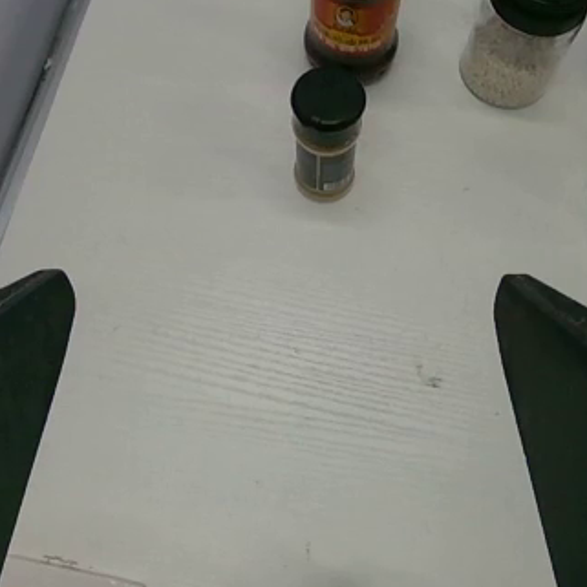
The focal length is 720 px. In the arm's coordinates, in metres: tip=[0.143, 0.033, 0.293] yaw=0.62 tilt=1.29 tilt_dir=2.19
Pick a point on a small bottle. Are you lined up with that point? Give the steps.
Small bottle: at (326, 130)
Where the gripper would land, going straight down: (298, 428)
Offset right in the picture ≈ 0.014 m
Offset up in the picture ≈ 0.139 m
Picture right, in the arm's axes = (cos(yaw), sin(yaw)) = (cos(0.62), sin(0.62)) = (0.814, 0.581)
Picture up, in the arm's axes = (-sin(yaw), cos(yaw)) = (-0.581, 0.814)
Move = offset right × picture right + offset up × picture up = 0.014 × (0.814, 0.581) + 0.139 × (-0.581, 0.814) = (-0.069, 0.121) m
Goal = tip + move = (0.143, 0.033) + (-0.069, 0.121) = (0.074, 0.154) m
Distance to move = √((-0.069)² + 0.121²) = 0.139 m
Lined up (within 0.02 m)? 0.139 ≥ 0.02, so no
